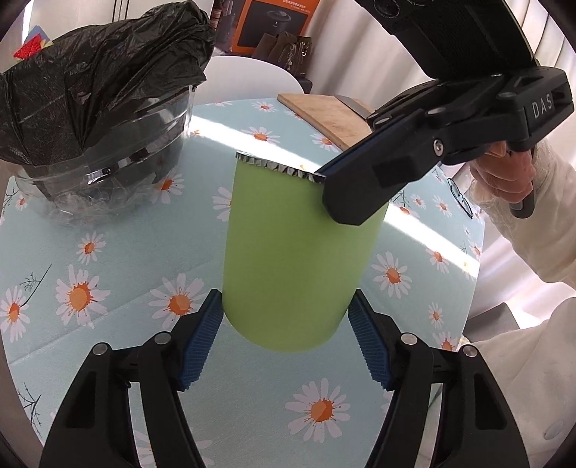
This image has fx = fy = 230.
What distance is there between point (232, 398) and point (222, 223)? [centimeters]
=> 16.9 cm
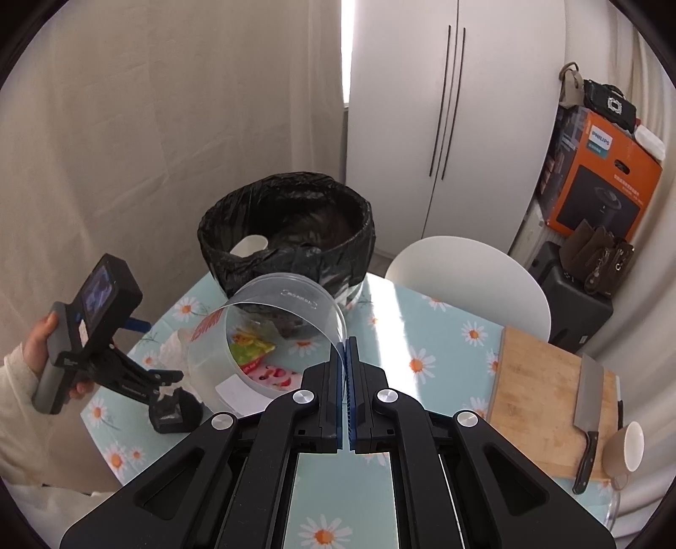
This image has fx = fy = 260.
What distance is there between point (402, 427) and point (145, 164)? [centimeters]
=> 67.9 cm
